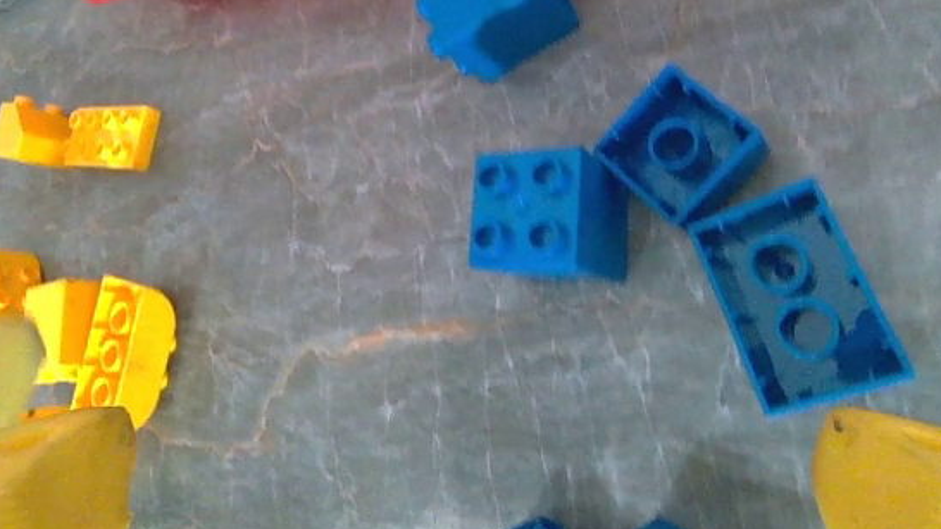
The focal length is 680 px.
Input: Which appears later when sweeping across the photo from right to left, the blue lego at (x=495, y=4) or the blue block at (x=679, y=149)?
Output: The blue lego
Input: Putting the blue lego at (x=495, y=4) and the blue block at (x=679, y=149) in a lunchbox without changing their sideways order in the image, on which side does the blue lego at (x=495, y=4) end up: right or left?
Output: Left
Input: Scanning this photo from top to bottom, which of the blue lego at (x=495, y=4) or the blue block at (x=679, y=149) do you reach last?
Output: The blue block
